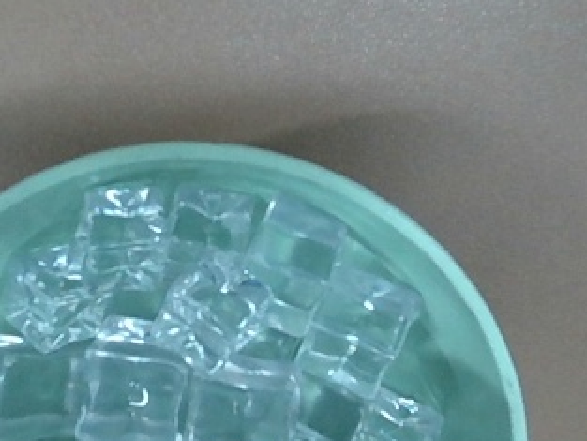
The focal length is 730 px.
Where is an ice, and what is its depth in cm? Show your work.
Location: (297, 244)
Edges: (250, 248), (327, 282)
Span in the image = √((327 − 250)² + (282 − 248)²) = 84 px
Physical span ≈ 1.9 cm
Distance from the camera = focal length × physical span / span in the image = 730 × 1.9 / 84 = 16.5 cm
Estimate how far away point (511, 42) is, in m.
0.181
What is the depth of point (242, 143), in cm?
18.7
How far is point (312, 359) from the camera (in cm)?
17.4
